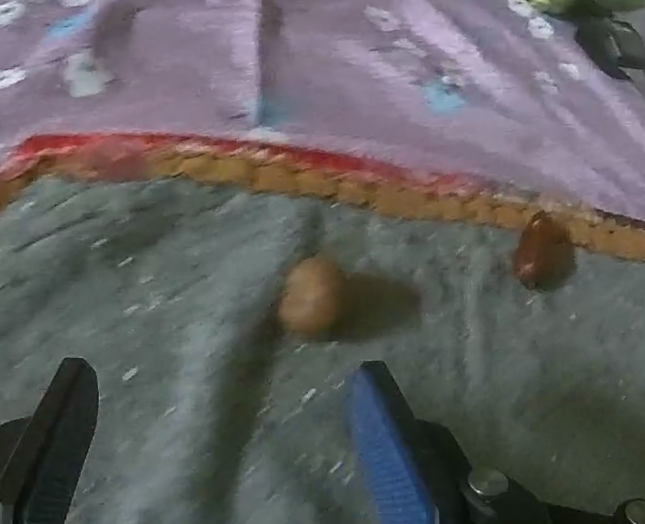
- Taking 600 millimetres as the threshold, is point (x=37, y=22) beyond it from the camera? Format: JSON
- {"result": false}
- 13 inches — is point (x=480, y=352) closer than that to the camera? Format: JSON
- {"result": true}
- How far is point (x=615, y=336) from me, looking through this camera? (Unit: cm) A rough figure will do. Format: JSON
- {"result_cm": 22}
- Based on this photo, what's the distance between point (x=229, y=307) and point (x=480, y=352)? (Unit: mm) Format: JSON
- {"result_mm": 93}
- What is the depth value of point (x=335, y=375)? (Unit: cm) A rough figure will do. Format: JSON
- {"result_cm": 18}
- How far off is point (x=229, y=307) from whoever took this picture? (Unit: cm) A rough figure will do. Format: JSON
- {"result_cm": 18}
